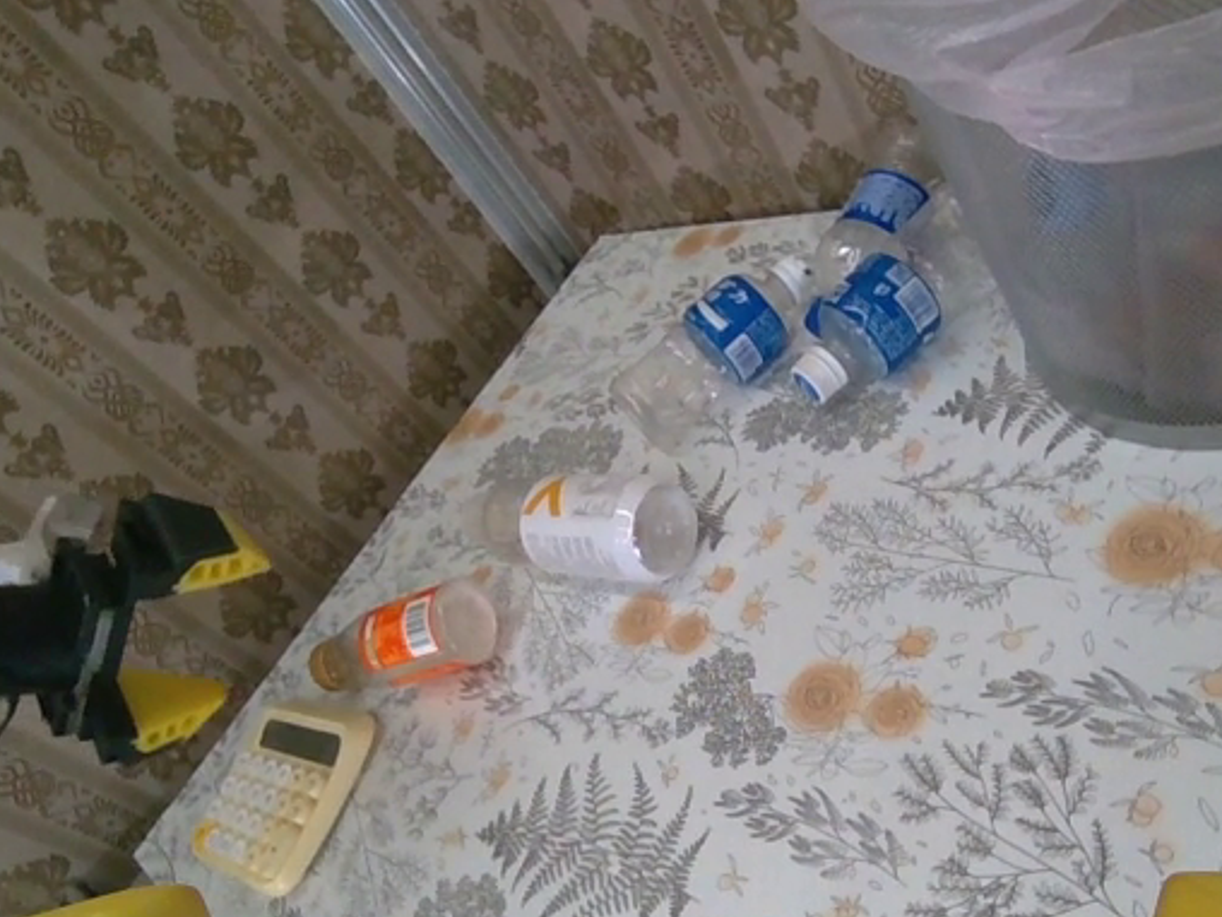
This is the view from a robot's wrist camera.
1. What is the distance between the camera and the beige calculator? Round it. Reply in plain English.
Around 0.64 m.
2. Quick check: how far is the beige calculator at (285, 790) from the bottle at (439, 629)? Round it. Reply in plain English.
I'd say 0.17 m.
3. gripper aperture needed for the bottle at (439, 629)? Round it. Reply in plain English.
Around 0.06 m, I'd say.
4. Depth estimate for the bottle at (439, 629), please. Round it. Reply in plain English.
Looks like 0.60 m.
